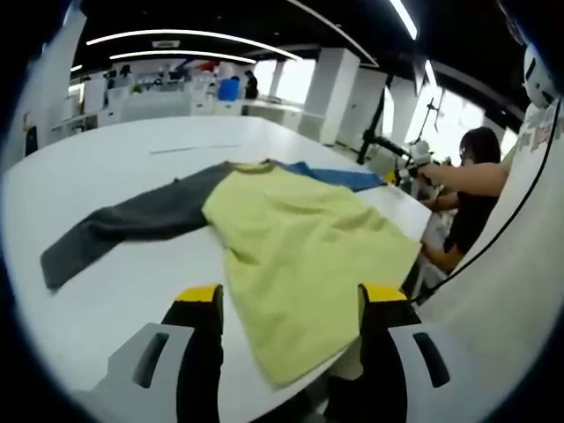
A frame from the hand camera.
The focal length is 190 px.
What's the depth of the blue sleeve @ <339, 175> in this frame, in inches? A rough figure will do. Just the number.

21

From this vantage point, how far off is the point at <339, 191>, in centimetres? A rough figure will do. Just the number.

40

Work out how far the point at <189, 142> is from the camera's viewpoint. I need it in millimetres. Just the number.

516

